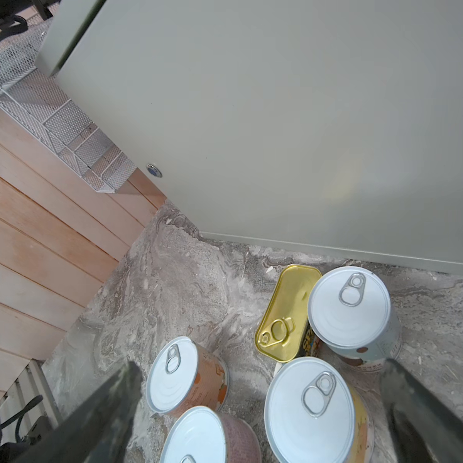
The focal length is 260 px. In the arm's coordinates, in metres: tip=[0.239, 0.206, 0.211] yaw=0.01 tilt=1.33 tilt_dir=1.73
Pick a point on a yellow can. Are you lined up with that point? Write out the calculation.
Yellow can: at (310, 404)
Spot straight below the gripper: (380, 455)
Offset right in the image ~ -0.034 m
Offset up in the image ~ 0.025 m
Image right, in the arm's axes = (cos(yaw), sin(yaw)) = (cos(0.01), sin(0.01)) = (1.000, 0.010)
Image up, in the arm's axes = (-sin(yaw), cos(yaw)) = (-0.010, 1.000)
Move = offset right * image right + offset up * image up = -0.034 * (1.000, 0.010) + 0.025 * (-0.010, 1.000) = (-0.034, 0.025) m
Goal = tip + move = (0.239, 0.206) + (-0.034, 0.025) = (0.205, 0.231) m
Distance to move = sqrt((-0.034)**2 + 0.025**2) = 0.042 m
Lined up (within 0.02 m)? 0.042 >= 0.02, so no
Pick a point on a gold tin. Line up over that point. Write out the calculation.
Gold tin: at (287, 313)
Spot straight below the gripper: (380, 455)
Offset right in the image ~ -0.050 m
Offset up in the image ~ 0.111 m
Image right, in the arm's axes = (cos(yaw), sin(yaw)) = (cos(0.01), sin(0.01)) = (1.000, 0.010)
Image up, in the arm's axes = (-sin(yaw), cos(yaw)) = (-0.010, 1.000)
Move = offset right * image right + offset up * image up = -0.050 * (1.000, 0.010) + 0.111 * (-0.010, 1.000) = (-0.051, 0.111) m
Goal = tip + move = (0.239, 0.206) + (-0.051, 0.111) = (0.188, 0.317) m
Distance to move = sqrt((-0.051)**2 + 0.111**2) = 0.122 m
Lined up before moving (within 0.02 m)? 0.122 >= 0.02, so no
